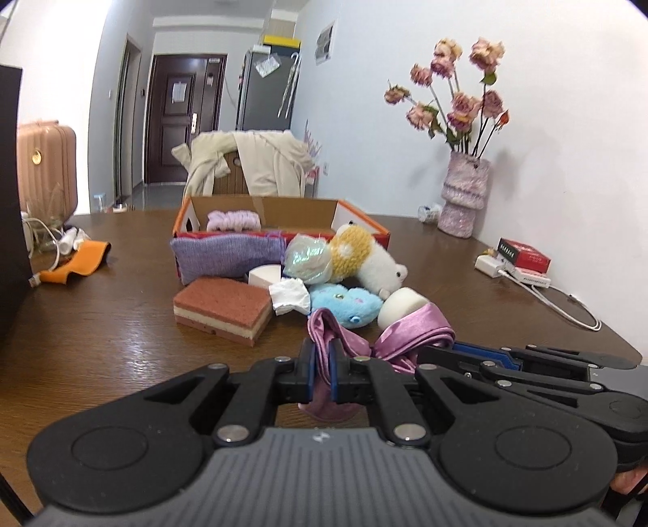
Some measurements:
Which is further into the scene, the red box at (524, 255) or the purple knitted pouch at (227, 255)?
red box
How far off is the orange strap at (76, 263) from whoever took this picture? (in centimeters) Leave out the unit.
35.4
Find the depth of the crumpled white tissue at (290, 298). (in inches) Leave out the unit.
12.7
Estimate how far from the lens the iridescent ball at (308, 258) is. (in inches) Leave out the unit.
13.0
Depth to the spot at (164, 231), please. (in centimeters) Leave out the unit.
53.0
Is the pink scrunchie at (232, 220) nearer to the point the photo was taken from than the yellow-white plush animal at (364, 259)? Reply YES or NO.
NO
